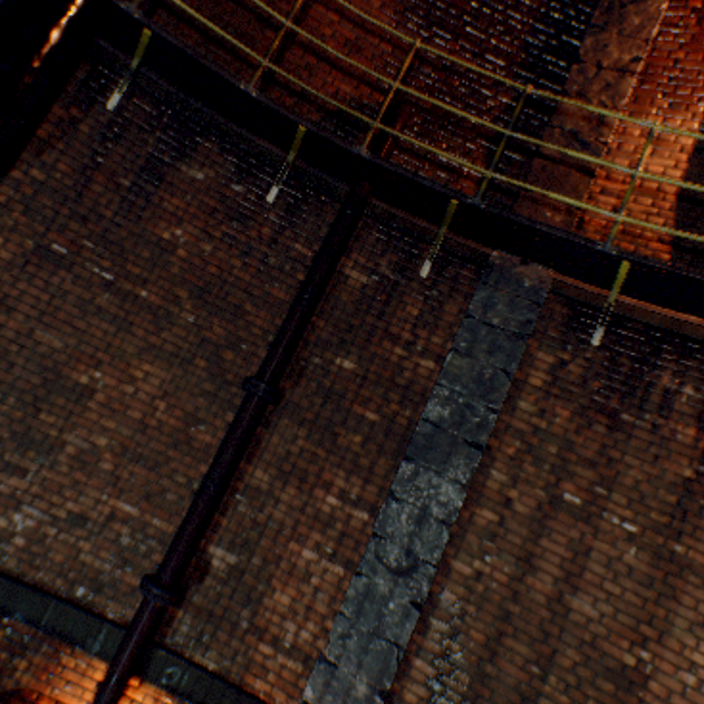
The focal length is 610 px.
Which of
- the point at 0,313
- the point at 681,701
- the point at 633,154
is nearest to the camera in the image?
the point at 681,701

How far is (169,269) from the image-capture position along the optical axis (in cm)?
626

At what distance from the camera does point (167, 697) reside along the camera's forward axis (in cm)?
610

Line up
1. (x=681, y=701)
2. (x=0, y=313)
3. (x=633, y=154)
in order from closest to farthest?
(x=681, y=701) → (x=0, y=313) → (x=633, y=154)

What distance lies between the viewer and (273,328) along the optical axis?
6.49m

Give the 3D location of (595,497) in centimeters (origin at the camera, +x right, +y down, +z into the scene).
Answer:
(225, 131, 596)

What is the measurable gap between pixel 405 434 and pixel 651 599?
2505 millimetres

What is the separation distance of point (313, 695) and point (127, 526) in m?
2.30

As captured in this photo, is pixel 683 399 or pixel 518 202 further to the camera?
pixel 518 202

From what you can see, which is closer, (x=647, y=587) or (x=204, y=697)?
(x=647, y=587)

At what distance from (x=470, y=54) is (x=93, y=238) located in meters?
4.62

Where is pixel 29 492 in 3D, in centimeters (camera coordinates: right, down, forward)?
(-306, 129, 594)

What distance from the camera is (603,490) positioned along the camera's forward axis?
596 centimetres

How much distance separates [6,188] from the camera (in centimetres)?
562

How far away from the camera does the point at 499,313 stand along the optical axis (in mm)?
6332

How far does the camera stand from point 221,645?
6167mm

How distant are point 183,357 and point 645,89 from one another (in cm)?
570

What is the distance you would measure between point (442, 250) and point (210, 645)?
455 centimetres

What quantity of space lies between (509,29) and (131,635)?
7.27m

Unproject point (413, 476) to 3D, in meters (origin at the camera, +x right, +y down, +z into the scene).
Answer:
(0.58, 1.16, 6.14)

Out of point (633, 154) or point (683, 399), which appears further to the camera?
point (633, 154)

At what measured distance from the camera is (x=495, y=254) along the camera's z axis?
254 inches

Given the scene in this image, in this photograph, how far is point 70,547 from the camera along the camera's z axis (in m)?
6.04
